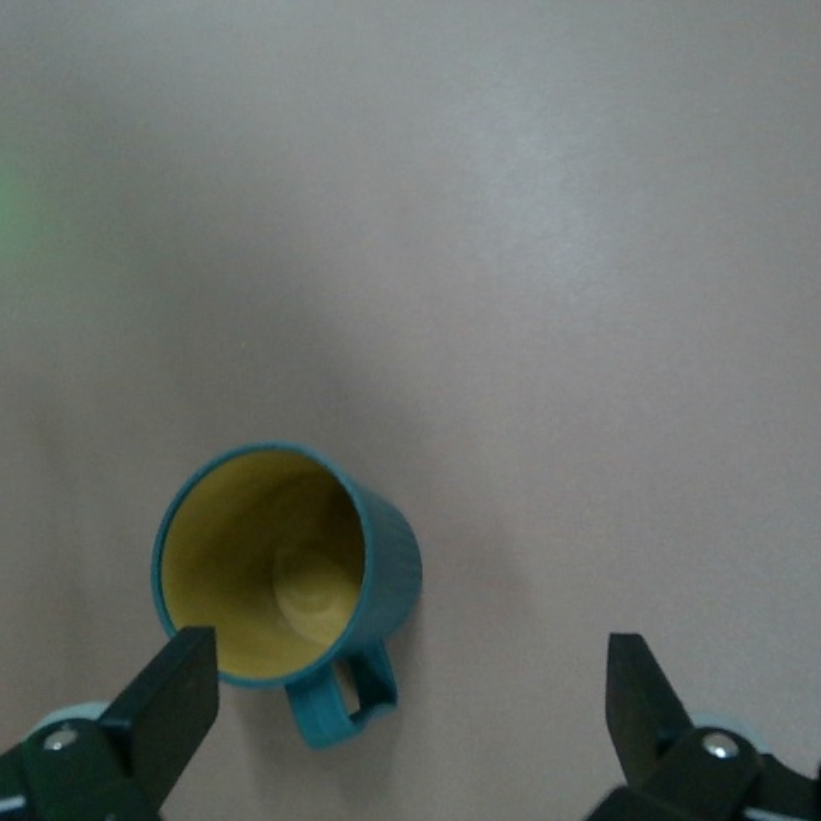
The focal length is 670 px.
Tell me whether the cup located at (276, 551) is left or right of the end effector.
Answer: left
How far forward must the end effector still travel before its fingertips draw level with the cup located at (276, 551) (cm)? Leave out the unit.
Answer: 16.0
